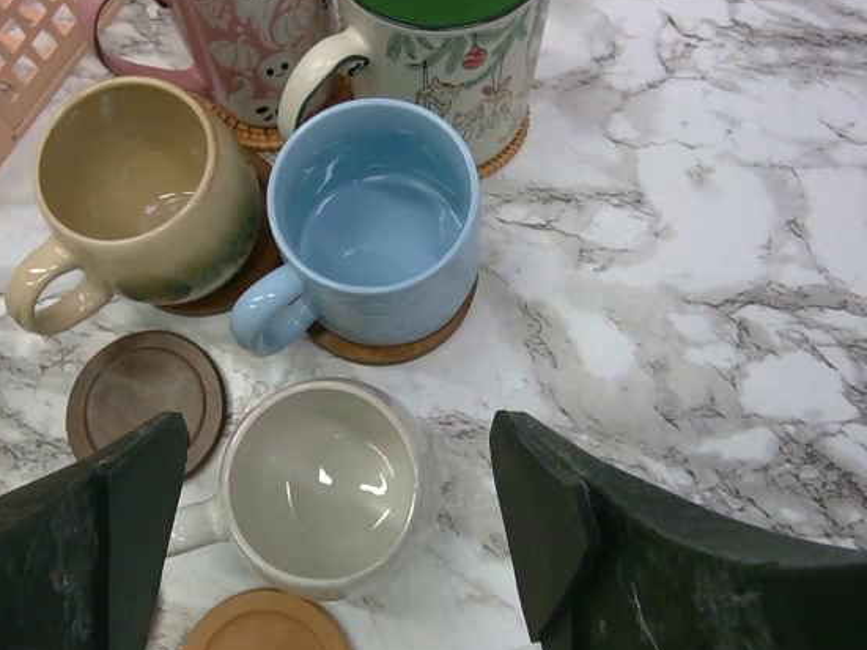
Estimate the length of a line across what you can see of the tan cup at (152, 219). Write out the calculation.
True size ≈ 9.9 cm
Edges: (37, 193), (253, 242)
Apparent size = √((253 - 37)² + (242 - 193)²) = 221 px
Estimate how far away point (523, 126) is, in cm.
36.7
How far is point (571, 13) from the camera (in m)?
0.396
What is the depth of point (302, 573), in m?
0.233
